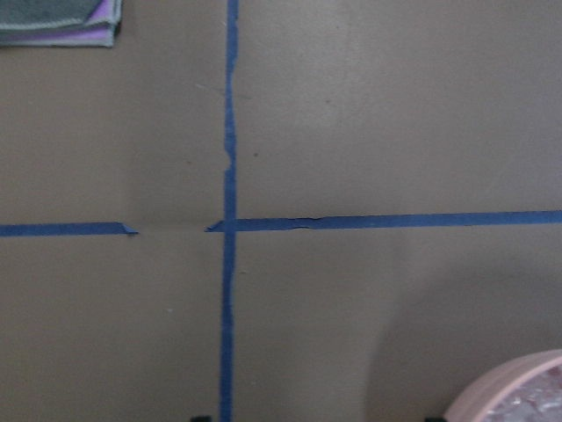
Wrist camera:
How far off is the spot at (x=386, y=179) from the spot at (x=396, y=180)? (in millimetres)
8 mm
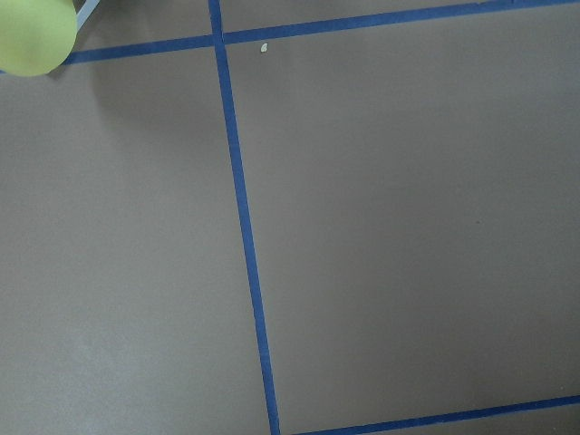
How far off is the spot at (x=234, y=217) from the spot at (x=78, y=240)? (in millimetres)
149 mm
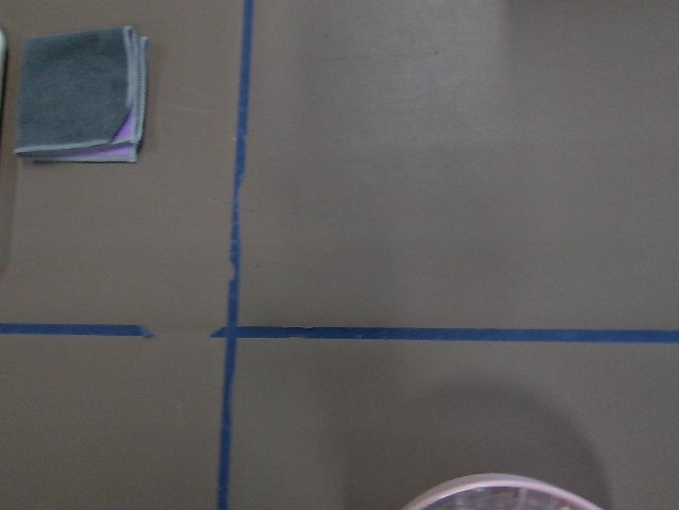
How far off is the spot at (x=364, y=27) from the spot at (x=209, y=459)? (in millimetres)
409 mm
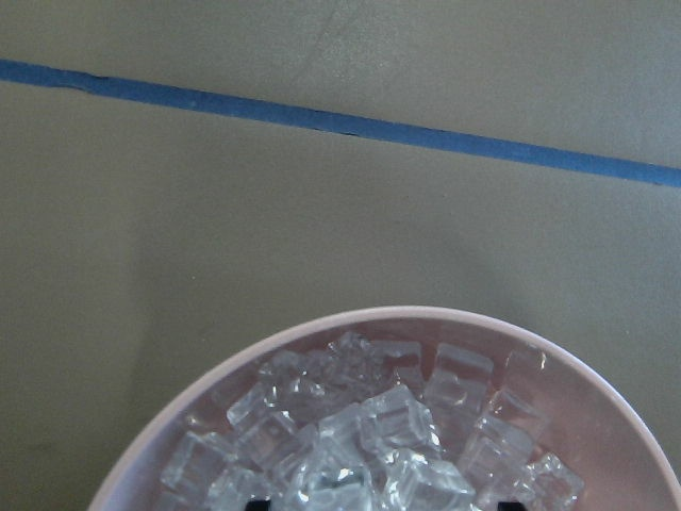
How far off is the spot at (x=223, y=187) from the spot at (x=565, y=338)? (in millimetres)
194 mm
